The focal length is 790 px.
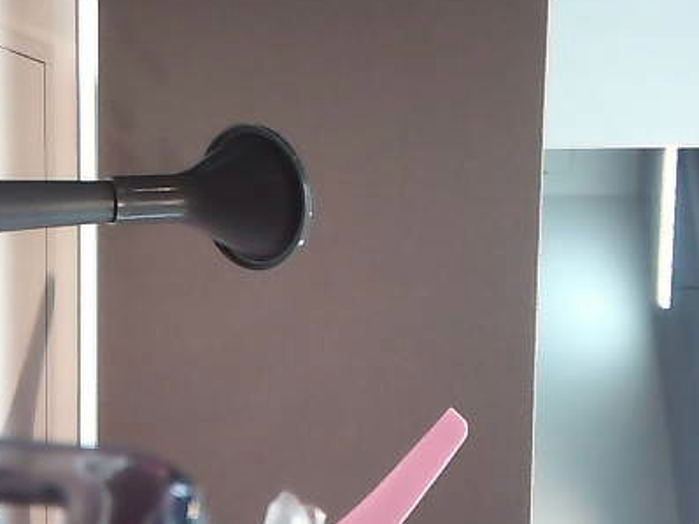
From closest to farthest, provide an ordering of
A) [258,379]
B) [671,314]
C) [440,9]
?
1. [440,9]
2. [258,379]
3. [671,314]

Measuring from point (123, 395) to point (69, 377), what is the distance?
43 mm

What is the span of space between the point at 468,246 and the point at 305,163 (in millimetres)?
127

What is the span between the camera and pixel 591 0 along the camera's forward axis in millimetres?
2046

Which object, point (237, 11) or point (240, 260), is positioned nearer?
point (240, 260)

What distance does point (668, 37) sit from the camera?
6.677 feet

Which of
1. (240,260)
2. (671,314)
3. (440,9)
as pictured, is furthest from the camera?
(671,314)

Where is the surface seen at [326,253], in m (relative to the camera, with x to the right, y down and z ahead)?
(-0.016, -0.006, 0.560)

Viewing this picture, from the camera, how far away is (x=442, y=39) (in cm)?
53.2

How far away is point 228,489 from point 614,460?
462.4 cm

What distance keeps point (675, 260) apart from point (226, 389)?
14.811 feet

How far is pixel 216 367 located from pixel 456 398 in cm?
17.6

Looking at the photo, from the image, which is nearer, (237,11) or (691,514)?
(237,11)

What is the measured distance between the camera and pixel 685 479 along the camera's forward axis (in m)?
4.72

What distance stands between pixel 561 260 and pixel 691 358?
894 mm

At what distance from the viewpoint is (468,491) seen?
547 mm

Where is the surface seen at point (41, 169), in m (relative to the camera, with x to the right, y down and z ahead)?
(-0.215, -0.065, 0.547)

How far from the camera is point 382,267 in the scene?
1.810 feet

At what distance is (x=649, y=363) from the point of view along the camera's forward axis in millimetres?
4712

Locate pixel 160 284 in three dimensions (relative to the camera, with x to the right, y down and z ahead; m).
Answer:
(-0.142, 0.017, 0.592)

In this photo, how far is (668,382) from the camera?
4697mm

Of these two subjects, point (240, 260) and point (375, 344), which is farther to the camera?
point (375, 344)

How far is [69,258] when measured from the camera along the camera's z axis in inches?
23.30
